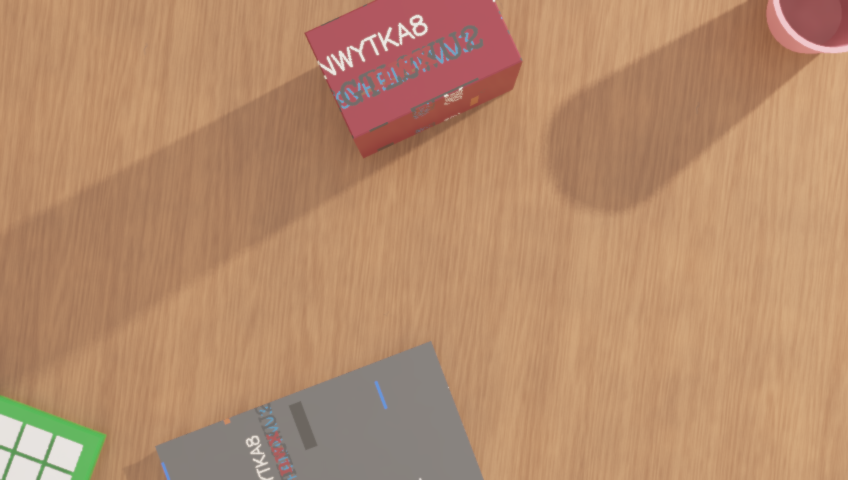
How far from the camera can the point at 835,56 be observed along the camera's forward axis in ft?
4.933

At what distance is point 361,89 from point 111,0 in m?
0.246

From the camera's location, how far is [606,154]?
4.931 ft

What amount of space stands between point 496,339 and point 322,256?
0.114 meters

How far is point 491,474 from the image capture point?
59.00 inches

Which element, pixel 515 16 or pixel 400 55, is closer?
pixel 400 55

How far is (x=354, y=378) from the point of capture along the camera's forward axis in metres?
1.487

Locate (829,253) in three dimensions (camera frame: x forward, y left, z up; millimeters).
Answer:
(1501, -239, -8)

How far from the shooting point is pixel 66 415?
150.1cm

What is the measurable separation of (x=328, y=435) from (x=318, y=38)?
0.271m

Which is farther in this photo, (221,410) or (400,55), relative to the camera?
(221,410)

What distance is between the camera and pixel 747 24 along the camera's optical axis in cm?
150.4

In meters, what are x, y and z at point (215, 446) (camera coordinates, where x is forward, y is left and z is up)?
(1.486, 0.122, -0.121)

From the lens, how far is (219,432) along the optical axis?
4.876ft

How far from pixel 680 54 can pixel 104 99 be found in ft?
1.121

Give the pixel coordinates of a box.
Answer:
(413, 65)

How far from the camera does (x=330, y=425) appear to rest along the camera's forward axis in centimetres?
148.6
